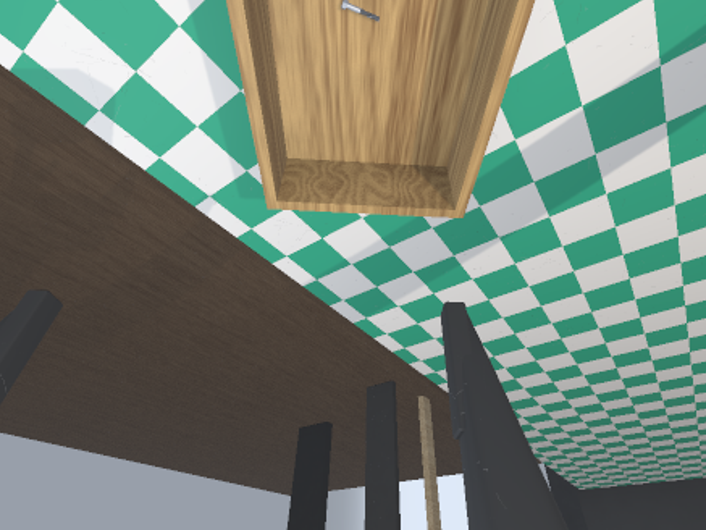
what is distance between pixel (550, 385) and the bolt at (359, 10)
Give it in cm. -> It comes to 64.7cm.
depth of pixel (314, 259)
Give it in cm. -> The depth is 41.6cm.
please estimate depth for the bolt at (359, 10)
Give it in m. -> Looks like 0.230m.
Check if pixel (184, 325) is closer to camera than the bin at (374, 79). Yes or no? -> No
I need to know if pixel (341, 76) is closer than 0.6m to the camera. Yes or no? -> Yes
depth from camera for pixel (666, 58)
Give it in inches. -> 9.7in from the camera.
